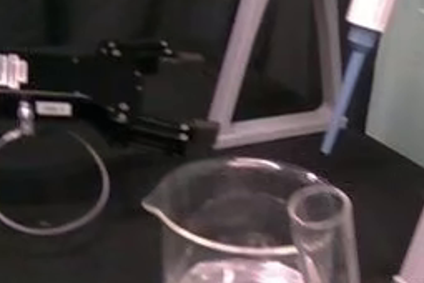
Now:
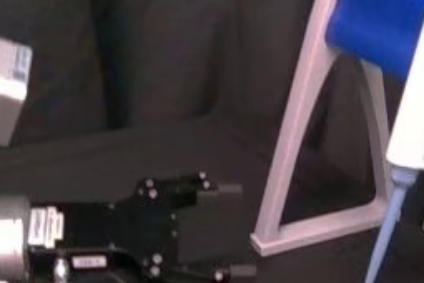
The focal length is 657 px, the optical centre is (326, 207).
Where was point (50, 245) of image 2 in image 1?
[15, 87]
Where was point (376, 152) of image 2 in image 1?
[325, 50]
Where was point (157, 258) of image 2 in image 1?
[123, 106]
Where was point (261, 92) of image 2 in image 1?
[204, 18]
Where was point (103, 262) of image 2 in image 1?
[68, 110]
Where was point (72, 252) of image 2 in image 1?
[36, 95]
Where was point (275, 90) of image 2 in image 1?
[218, 17]
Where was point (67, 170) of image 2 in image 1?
hidden
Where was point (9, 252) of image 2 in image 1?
out of view
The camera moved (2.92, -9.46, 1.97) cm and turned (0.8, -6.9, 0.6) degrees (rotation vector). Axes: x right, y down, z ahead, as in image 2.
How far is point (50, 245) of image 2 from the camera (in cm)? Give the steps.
Same point in image 1: (15, 87)
Lens distortion: small
Without the rotation = (15, 87) rotated by (-0.8, 6.9, -0.6) degrees = (107, 105)
Shift in y = 105 - 245 = -140 px
Pixels from centre = 105 - 207 = -102 px
Depth = (focal length · move down - pixels from centre · move ahead) / shift = (657 · (-9.46) - (-102) · 1.97) / (-140) = (-6215.22 - (-200.94)) / (-140) = -6014.28 / (-140) = 43.0 cm
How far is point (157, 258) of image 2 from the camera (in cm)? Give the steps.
Same point in image 1: (123, 106)
Lens distortion: small
Without the rotation = (123, 106) rotated by (-0.8, 6.9, -0.6) degrees = (206, 120)
Shift in y = 120 - 258 = -138 px
Pixels from centre = 120 - 207 = -87 px
Depth = (focal length · move down - pixels from centre · move ahead) / shift = (657 · (-9.46) - (-87) · 1.97) / (-138) = (-6215.22 - (-171.39)) / (-138) = -6043.83 / (-138) = 43.8 cm
